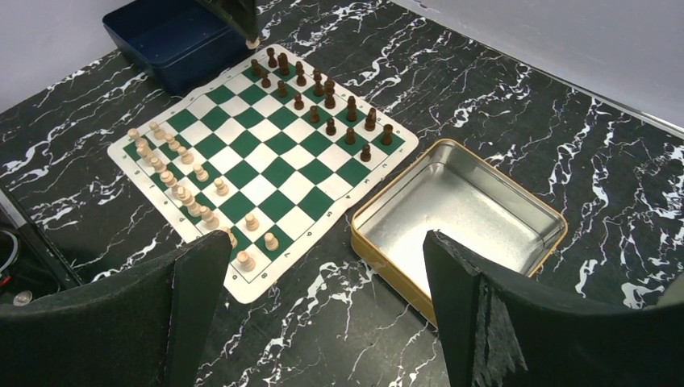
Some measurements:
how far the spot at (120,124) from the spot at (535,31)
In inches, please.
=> 27.3 inches
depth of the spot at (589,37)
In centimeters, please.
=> 54.1 centimeters
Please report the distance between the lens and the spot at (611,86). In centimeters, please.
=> 56.2 centimeters
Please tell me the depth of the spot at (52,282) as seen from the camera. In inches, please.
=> 16.3 inches
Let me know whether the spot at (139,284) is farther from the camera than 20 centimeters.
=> no
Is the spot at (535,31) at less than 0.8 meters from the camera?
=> yes
